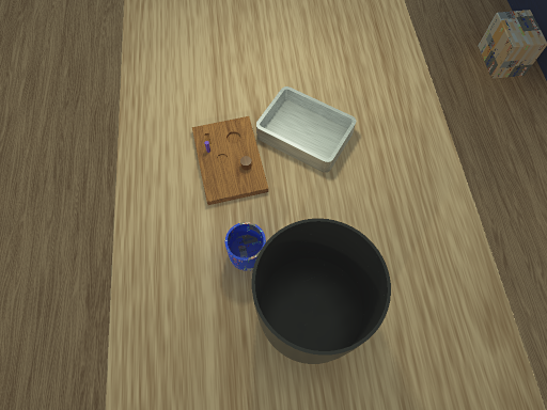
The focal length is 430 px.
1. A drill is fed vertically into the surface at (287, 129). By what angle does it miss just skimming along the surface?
About 90 deg.
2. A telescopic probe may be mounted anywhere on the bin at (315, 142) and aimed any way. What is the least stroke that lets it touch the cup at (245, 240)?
About 7 inches.
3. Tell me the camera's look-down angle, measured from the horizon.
About 65 deg.
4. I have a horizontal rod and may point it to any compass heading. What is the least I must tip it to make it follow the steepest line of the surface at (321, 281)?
About 0 deg.
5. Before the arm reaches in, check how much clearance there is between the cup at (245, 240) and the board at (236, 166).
About 3 inches.
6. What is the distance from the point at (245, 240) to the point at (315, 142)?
About 10 inches.
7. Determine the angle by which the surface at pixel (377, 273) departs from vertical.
About 0 deg.
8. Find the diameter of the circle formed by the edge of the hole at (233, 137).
About 1 inch.
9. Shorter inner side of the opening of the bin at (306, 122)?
About 4 inches.
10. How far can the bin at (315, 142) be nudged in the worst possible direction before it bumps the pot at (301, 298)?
About 7 inches.
